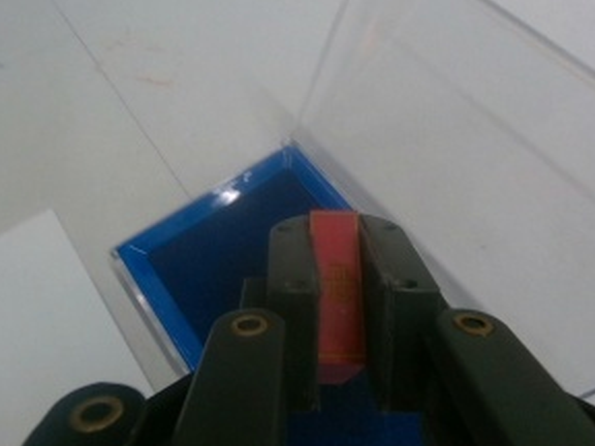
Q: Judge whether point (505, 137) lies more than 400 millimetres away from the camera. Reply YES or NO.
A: NO
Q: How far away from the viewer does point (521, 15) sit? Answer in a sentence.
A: In this image, the depth of point (521, 15) is roughly 257 millimetres.
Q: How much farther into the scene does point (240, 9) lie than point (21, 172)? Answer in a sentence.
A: Taking point (21, 172) as the reference, point (240, 9) is farther away by 54 millimetres.
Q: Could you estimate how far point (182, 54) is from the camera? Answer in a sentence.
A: The range from the camera to point (182, 54) is 239 millimetres.
